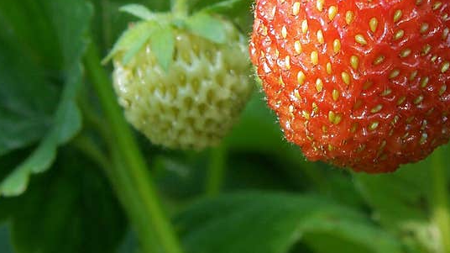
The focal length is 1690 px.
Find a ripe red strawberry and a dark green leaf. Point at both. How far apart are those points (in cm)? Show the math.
Ripe red strawberry: pixel (379, 38), depth ≈ 12.7 cm
Dark green leaf: pixel (282, 229), depth ≈ 17.3 cm
Offset across the image ≈ 2.1 cm
Depth offset = 17.3 - 12.7 = 4.6 cm
Straight-line distance = sqrt(offset across the image^2 + depth offset^2) = sqrt(2.1^2 + 4.6^2) = 5.1 cm
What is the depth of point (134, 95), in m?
0.150
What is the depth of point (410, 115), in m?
0.130
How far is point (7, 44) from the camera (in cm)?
18.2
